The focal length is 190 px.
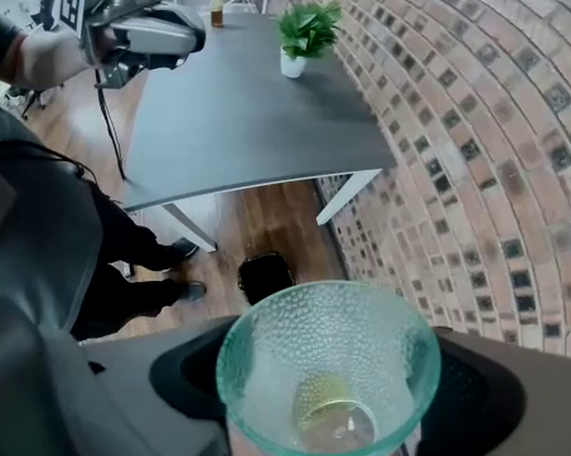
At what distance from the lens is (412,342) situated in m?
0.075

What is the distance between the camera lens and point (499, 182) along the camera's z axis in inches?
9.61

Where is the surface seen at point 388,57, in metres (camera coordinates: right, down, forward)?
(0.311, -0.579, 0.437)

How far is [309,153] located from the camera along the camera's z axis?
1.658 feet

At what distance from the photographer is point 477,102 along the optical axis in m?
0.242

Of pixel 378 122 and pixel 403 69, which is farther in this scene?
pixel 378 122

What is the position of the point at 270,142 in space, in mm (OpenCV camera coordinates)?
(-47, -231, 499)

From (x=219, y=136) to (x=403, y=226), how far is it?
653 mm

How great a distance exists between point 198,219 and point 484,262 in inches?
55.35

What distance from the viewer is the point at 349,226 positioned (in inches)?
38.40

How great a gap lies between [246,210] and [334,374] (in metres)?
1.202

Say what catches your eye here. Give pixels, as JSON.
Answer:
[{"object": "glass cup", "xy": [328, 382]}]

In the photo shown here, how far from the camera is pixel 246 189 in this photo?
1290mm

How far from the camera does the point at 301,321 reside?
0.101 metres

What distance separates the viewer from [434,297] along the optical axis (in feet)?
1.620

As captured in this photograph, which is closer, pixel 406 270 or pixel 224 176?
pixel 224 176

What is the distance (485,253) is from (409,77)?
1.827 ft
